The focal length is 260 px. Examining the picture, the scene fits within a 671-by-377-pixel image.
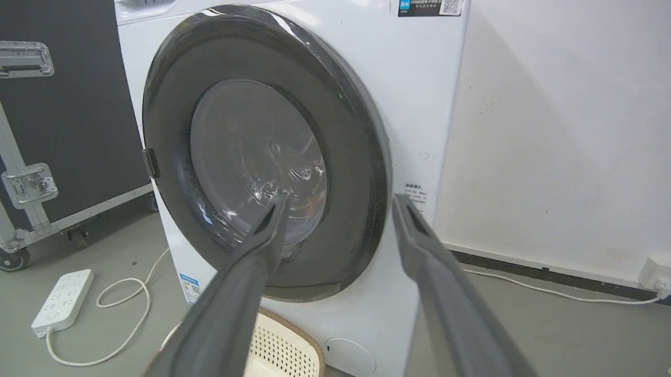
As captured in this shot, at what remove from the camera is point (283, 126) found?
428mm

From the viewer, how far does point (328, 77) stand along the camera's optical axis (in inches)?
11.80

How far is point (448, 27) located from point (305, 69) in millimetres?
168

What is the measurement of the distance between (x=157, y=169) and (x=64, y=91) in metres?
0.734

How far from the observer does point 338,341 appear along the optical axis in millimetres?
528

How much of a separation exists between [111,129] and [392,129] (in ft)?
3.943

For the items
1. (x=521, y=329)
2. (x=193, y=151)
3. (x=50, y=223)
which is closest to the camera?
(x=193, y=151)

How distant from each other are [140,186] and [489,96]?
4.740 ft

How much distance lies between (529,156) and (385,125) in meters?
0.658

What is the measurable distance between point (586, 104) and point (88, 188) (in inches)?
66.32

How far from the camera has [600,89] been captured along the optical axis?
635 mm

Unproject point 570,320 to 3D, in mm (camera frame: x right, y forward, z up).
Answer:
(684, 703, -388)

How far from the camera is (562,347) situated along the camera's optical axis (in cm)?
63.1

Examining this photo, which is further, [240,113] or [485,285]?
[485,285]

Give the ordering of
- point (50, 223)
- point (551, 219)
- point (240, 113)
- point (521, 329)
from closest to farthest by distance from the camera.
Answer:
point (240, 113) < point (521, 329) < point (551, 219) < point (50, 223)

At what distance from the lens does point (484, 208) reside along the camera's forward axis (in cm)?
84.6

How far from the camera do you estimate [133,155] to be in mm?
1113

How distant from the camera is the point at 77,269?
90.8 cm

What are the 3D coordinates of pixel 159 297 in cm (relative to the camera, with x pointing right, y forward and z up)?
(-55.5, 79.4, -35.3)

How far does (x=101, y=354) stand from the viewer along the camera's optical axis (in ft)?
2.016

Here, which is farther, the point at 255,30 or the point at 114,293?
the point at 114,293

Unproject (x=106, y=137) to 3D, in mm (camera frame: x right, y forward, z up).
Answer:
(-913, 997, 195)

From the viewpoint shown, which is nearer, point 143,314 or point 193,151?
point 193,151
